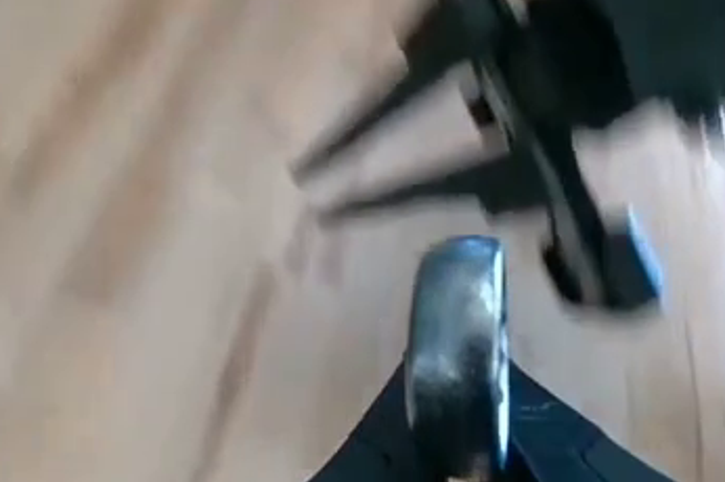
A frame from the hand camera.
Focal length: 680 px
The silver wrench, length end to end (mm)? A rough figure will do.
26
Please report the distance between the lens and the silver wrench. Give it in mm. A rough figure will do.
69
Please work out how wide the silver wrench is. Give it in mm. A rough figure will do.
10
